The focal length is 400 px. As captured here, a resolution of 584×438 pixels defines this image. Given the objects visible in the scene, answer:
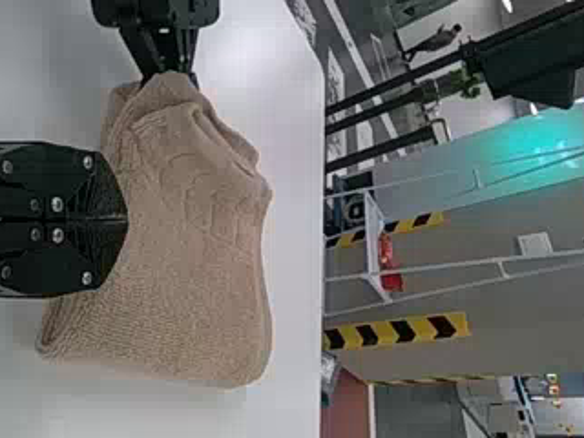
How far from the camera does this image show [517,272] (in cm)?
193.0

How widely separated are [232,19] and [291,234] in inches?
11.47

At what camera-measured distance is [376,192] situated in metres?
2.637

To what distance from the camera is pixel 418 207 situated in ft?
7.953

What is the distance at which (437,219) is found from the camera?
2312 millimetres

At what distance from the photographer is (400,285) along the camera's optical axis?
199.5 centimetres

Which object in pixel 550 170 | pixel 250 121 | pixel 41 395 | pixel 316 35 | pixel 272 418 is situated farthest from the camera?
pixel 316 35

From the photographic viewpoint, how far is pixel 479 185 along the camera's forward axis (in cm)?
222.7

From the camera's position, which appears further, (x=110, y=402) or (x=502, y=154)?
(x=502, y=154)

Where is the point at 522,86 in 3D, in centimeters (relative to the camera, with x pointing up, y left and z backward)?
(58.6, -101.6, -182.8)

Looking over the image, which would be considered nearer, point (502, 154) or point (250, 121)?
point (250, 121)

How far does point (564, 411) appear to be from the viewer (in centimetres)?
1137.2

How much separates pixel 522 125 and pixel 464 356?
1.393 metres

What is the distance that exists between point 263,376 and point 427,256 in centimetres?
198.8

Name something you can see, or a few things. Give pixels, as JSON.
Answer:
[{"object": "towel", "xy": [177, 274]}]

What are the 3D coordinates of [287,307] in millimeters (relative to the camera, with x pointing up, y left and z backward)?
(-99, 6, -447)

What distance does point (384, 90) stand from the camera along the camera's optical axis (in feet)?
6.641

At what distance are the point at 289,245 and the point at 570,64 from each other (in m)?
1.842
